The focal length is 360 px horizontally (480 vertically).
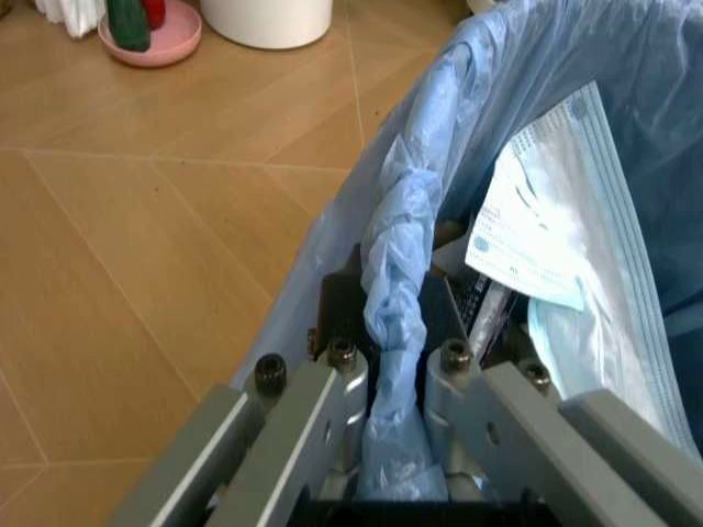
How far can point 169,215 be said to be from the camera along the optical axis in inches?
22.87

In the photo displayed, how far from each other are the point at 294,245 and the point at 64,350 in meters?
0.324

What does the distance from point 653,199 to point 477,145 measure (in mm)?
95

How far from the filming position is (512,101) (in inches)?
6.34

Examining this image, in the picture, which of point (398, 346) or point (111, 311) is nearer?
point (398, 346)

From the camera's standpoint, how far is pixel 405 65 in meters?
0.921

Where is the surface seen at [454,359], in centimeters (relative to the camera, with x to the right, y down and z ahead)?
(2.6, 1.7, 8.7)

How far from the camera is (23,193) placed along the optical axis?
1.847 ft

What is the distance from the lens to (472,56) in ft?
0.425

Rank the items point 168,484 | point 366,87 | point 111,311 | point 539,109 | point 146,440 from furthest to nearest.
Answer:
1. point 366,87
2. point 111,311
3. point 146,440
4. point 539,109
5. point 168,484

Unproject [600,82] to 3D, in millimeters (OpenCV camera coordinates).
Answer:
(117, -64, 163)

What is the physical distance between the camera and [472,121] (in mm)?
149

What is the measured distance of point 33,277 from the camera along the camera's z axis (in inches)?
19.54

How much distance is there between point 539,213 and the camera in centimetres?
17.2

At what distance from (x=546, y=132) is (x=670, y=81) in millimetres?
48

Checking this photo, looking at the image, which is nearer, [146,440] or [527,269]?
[527,269]

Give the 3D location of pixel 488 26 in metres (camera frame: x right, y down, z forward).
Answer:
(0.052, -0.067, 0.132)

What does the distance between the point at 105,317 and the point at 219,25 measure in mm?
609

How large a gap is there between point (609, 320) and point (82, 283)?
1.980 feet

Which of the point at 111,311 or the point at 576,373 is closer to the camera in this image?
the point at 576,373

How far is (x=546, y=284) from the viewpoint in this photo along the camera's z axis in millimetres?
170

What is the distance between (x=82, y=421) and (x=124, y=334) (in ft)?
0.297

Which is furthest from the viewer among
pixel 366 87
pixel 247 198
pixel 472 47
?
pixel 366 87
